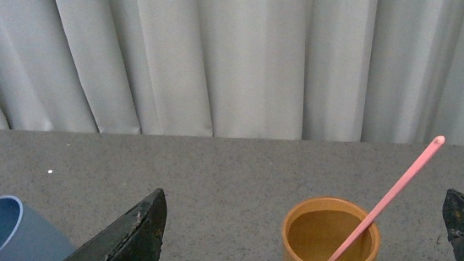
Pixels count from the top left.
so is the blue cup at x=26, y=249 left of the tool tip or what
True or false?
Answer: True
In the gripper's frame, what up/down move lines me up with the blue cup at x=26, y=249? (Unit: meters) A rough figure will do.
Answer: Down 0.17 meters
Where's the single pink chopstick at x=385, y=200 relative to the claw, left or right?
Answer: Right
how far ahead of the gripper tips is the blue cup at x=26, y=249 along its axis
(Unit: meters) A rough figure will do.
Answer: 0.12 meters
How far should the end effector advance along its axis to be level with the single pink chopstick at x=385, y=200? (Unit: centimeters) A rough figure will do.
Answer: 13 centimeters
